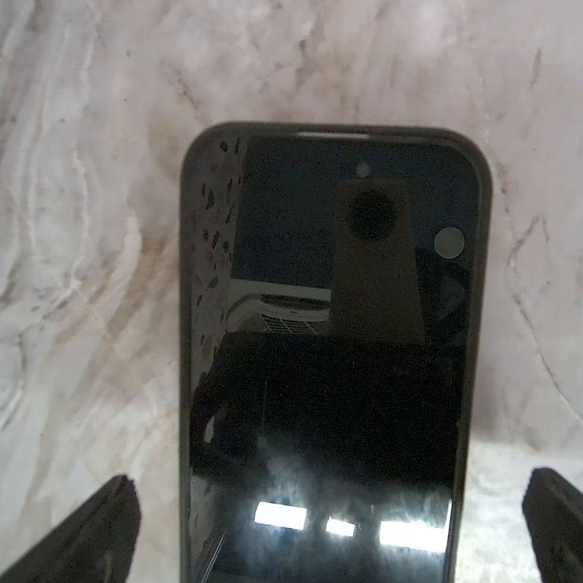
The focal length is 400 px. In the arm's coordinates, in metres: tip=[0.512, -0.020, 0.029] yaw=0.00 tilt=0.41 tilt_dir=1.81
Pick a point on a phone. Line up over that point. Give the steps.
Phone: at (379, 372)
Where the gripper would land: (331, 469)
Gap right in the image ~ 0.013 m
Gap up in the image ~ 0.026 m
Image right, in the arm's axes = (cos(yaw), sin(yaw)) = (cos(0.00), sin(0.00)) = (1.000, 0.000)
Image up, in the arm's axes = (-sin(yaw), cos(yaw)) = (0.000, 1.000)
Move = gap right * image right + gap up * image up = 0.013 * (1.000, 0.000) + 0.026 * (0.000, 1.000) = (0.013, 0.026) m
New position = tip + move = (0.512, -0.020) + (0.013, 0.026) = (0.525, 0.006) m
Length of the move = sqrt(0.013**2 + 0.026**2) = 0.029 m
Already lined up (within 0.02 m)? 0.029 >= 0.02, so no
